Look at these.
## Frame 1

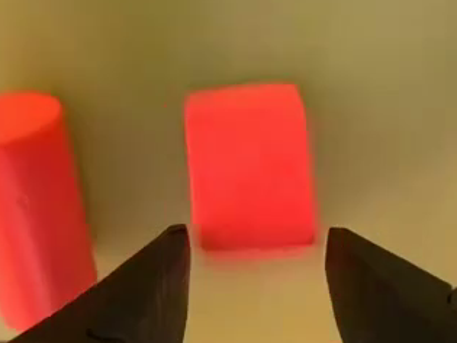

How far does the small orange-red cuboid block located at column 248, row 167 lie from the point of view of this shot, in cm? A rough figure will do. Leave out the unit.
10
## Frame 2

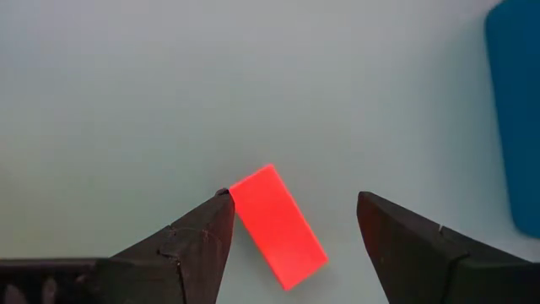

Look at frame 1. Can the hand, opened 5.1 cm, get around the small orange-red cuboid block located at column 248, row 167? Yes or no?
Yes.
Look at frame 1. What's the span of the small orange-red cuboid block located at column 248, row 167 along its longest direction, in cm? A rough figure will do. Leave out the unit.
4
